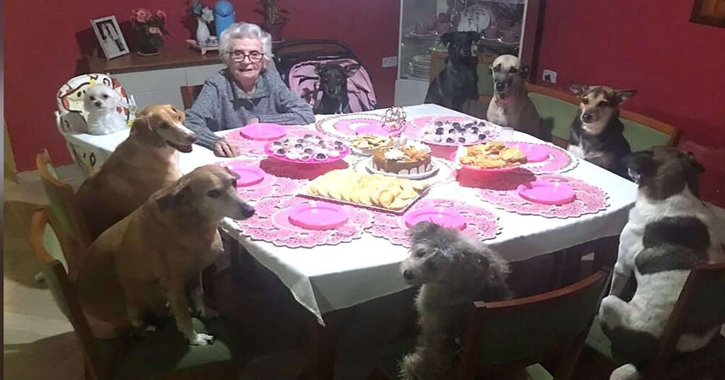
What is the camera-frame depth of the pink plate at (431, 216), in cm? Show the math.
Edge pixels: (403, 215), (465, 219)
Real span across the view ≈ 16.0 cm
Apparent span = √((465 - 403)² + (219 - 215)²) = 62 px
Focal length ≈ 640 px
Distance from the camera = focal length · real span / apparent span = 640 · 16.0 / 62 = 165.2 cm
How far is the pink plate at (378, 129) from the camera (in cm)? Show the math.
Edge pixels: (354, 129), (402, 131)
Real span across the view ≈ 17.8 cm
Apparent span = √((402 - 354)² + (131 - 129)²) = 48 px
Distance from the camera = focal length · real span / apparent span = 640 · 17.8 / 48 = 237.3 cm
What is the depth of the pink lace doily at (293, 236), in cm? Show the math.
Edge pixels: (237, 222), (356, 239)
Real span across the view ≈ 29.8 cm
Apparent span = √((356 - 237)² + (239 - 222)²) = 120 px
Distance from the camera = focal length · real span / apparent span = 640 · 29.8 / 120 = 158.9 cm
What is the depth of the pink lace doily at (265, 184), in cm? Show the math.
Edge pixels: (220, 160), (296, 193)
Real span across the view ≈ 23.8 cm
Apparent span = √((296 - 220)² + (193 - 160)²) = 83 px
Distance from the camera = focal length · real span / apparent span = 640 · 23.8 / 83 = 183.5 cm
